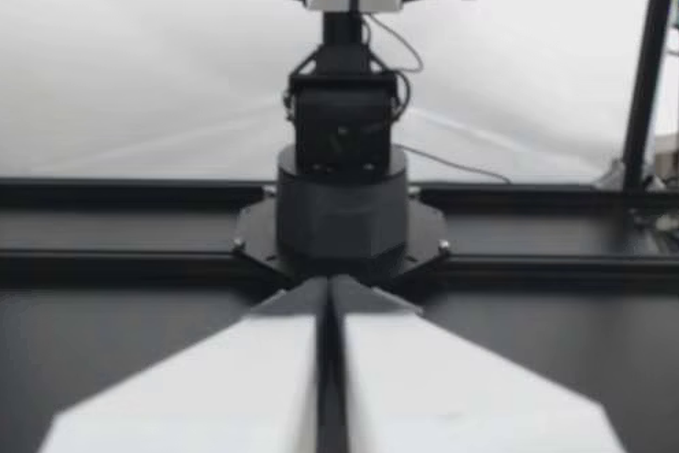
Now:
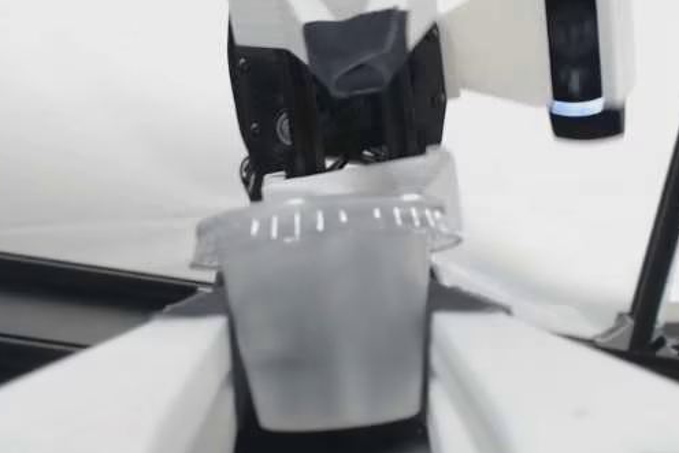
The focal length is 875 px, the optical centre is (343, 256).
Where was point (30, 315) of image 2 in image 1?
[141, 231]
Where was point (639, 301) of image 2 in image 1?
[627, 148]
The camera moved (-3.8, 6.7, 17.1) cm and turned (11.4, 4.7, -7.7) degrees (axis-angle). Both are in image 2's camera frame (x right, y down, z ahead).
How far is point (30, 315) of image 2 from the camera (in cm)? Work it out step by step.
Same point in image 1: (141, 231)
Lens distortion: small
With the camera's turn undone = (141, 231) rotated by (-11.4, -4.7, 7.7) degrees = (54, 375)
Shift in y = 375 - 315 = 60 px
Pixels from centre = 375 - 256 = 119 px
Depth = (focal length * move down - pixels from centre * move ahead) / shift = (875 * 6.7 - 119 * 17.1) / 60 = (5862.5 - 2034.9) / 60 = 3827.6 / 60 = 63.8 cm
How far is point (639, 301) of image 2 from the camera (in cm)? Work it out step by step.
Same point in image 1: (627, 148)
Lens distortion: small
With the camera's turn undone = (627, 148) rotated by (-11.4, -4.7, 7.7) degrees = (549, 356)
Shift in x = 549 - 639 = -90 px
Pixels from centre = 549 - 343 = 206 px
Depth = (focal length * move right - pixels from centre * move ahead) / shift = (875 * (-3.8) - 206 * 17.1) / (-90) = (-3325 - 3522.6) / (-90) = -6847.6 / (-90) = 76.1 cm
